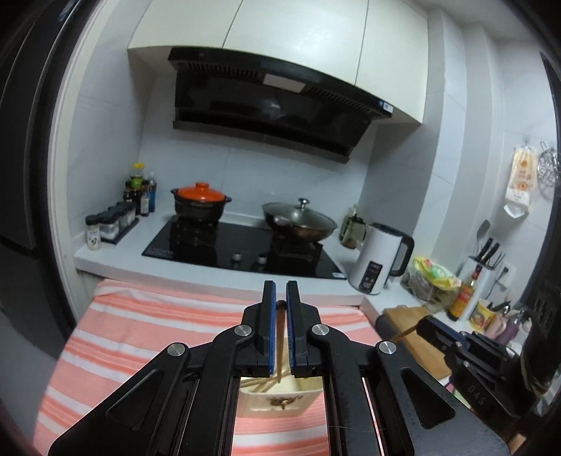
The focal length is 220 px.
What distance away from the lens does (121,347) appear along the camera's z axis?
0.34 m

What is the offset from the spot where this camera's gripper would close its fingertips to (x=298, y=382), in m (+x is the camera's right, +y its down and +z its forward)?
(0.043, 0.292, 0.258)

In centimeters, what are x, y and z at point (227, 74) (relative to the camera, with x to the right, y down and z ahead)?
(-19.8, -61.0, 66.3)

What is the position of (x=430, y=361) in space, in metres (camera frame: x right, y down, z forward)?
(0.408, 0.346, 0.396)

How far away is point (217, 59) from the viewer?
54.3cm

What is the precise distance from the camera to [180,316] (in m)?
0.50

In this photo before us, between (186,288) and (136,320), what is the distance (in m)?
0.18

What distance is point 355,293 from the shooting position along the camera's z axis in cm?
72.8

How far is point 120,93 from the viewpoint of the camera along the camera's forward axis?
54.0 centimetres

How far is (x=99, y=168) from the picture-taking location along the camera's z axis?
1.866 feet

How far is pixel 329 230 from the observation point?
855 millimetres

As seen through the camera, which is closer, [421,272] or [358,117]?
[421,272]

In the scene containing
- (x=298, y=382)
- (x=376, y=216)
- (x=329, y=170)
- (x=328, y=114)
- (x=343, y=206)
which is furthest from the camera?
(x=343, y=206)

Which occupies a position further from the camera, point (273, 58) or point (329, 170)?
point (329, 170)

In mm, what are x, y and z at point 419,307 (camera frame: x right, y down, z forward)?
(530, 282, 656)

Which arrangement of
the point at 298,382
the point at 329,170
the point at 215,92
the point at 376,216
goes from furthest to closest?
the point at 329,170 > the point at 376,216 > the point at 215,92 > the point at 298,382

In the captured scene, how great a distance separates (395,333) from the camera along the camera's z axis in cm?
52.4

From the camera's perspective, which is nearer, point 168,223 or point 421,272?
point 421,272

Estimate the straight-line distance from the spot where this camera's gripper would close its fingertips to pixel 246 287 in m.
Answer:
0.52

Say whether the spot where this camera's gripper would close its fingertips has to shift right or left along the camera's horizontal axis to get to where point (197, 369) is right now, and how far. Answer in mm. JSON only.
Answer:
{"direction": "left", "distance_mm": 25}

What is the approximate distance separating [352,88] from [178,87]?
697mm

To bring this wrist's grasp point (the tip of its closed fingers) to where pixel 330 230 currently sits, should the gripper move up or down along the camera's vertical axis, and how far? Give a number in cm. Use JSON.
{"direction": "up", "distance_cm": 4.2}

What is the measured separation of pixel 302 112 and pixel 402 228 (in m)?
0.68

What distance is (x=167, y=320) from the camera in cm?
47.4

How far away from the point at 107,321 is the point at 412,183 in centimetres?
120.2

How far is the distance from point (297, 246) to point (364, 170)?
2.192ft

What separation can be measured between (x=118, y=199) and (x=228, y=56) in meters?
0.75
